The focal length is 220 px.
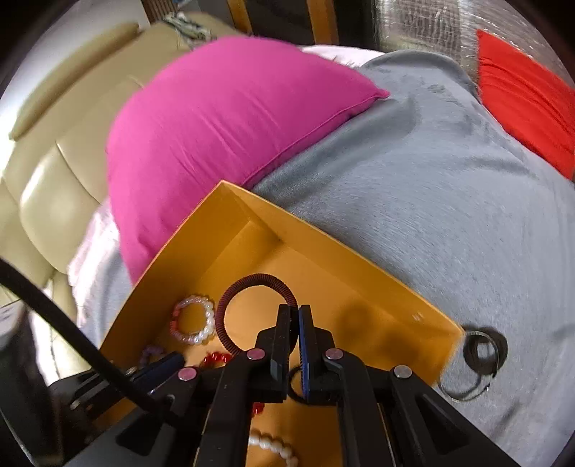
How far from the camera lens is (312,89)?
20.0 centimetres

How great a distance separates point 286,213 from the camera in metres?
0.136

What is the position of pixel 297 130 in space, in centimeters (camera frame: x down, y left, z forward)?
(-12.9, -0.6, 20.8)

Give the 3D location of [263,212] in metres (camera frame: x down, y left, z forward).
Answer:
(-0.030, 0.021, 0.167)

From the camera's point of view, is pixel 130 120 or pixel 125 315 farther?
pixel 130 120

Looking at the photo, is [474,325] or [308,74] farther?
[308,74]

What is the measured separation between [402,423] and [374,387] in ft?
0.064

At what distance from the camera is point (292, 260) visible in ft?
0.617

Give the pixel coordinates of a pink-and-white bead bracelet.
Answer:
[194, 323]

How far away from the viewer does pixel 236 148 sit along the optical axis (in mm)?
188

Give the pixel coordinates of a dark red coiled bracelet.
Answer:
(252, 284)

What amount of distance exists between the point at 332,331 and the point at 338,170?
0.176 m

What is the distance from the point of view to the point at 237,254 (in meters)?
0.204

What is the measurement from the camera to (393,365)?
132 mm

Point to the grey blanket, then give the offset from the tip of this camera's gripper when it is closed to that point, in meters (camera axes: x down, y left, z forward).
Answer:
[449, 201], offset (-0.093, -0.175, 0.066)

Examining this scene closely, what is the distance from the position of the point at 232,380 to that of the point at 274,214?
0.114 metres

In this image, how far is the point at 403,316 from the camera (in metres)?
0.131

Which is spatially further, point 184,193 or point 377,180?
point 377,180

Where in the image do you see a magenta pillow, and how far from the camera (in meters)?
[230, 119], 0.184 meters

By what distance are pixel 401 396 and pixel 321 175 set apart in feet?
0.745

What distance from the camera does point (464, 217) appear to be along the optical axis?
18.2 centimetres

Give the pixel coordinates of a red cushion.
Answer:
[525, 93]

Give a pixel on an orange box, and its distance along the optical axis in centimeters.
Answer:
(323, 248), 13.9 centimeters
